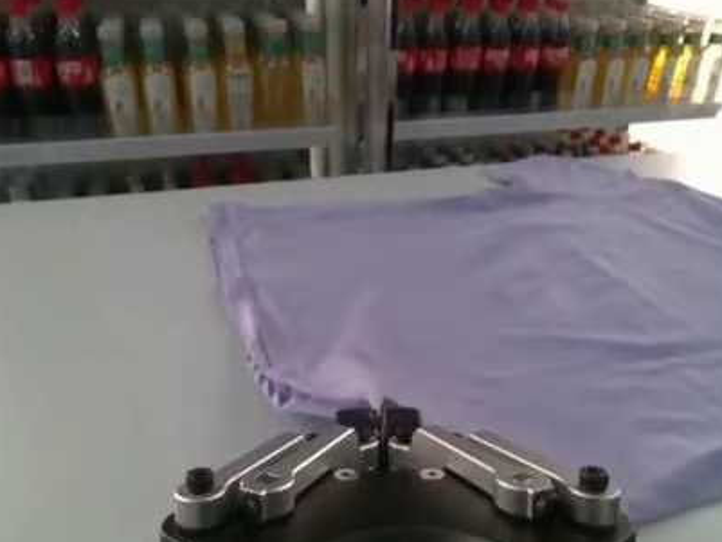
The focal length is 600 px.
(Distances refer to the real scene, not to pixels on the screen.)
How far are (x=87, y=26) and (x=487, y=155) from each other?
0.96 meters

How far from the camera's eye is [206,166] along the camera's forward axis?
1263mm

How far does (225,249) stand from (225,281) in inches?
2.30

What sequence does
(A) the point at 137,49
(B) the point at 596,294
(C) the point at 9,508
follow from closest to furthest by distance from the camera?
(C) the point at 9,508, (B) the point at 596,294, (A) the point at 137,49

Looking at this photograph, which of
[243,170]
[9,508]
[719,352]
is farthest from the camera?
[243,170]

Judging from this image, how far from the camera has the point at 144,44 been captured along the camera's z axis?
104.0 cm

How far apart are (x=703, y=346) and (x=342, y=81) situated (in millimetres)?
880

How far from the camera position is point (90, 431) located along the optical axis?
31.7cm

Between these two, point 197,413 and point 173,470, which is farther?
point 197,413

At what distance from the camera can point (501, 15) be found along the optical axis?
1235mm

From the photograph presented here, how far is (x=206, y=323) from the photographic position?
41.6 centimetres

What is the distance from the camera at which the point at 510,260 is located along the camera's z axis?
519 mm

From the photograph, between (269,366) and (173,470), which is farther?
(269,366)

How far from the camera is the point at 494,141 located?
1583 mm

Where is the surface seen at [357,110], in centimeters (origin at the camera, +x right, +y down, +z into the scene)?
(-0.7, -30.1, 112.2)

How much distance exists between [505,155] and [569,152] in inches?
6.81

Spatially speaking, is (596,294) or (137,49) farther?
(137,49)

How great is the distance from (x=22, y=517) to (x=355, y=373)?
0.19m

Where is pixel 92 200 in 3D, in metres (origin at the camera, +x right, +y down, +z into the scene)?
(-0.279, -0.073, 0.608)

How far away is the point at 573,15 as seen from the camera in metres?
1.35

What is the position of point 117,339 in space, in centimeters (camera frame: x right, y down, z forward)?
(-16.4, 4.6, 39.3)

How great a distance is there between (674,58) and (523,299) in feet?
3.99

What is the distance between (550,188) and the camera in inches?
26.96
